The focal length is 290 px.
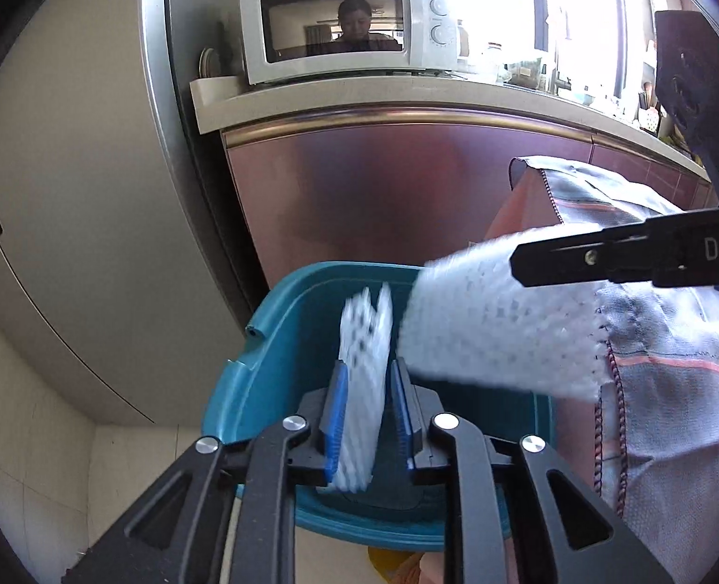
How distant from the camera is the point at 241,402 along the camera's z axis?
0.157m

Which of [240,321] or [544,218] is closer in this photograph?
[544,218]

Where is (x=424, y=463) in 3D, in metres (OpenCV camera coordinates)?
(0.017, 0.045, 0.065)

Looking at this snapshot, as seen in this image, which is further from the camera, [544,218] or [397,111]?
[397,111]

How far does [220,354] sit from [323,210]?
34.0 cm

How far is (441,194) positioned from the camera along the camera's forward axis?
1.520 ft

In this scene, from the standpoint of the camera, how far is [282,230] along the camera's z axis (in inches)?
18.45

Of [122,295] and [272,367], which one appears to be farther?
[122,295]

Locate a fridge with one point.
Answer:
[84, 202]

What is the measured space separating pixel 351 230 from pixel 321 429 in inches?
17.34

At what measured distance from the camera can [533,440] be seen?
62 mm

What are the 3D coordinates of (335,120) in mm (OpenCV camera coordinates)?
(-35, -241, 353)

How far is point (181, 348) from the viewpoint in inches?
19.25

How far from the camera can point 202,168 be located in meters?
0.361

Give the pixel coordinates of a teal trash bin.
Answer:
[271, 347]

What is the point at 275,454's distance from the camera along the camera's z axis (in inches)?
2.50

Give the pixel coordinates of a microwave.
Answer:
(346,33)

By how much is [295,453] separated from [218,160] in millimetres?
459

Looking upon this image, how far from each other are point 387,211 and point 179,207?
32.7 cm

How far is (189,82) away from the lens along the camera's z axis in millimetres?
288
